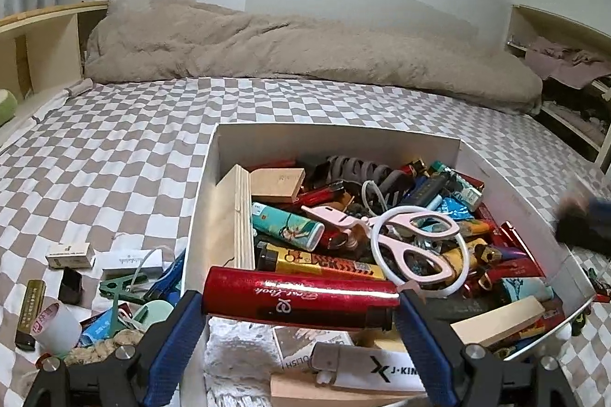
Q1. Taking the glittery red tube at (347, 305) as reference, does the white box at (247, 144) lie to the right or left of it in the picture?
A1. left

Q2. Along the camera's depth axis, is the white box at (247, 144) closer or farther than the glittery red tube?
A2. farther

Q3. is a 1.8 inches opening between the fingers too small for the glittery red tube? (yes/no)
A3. no

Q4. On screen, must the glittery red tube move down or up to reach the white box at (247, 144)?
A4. up

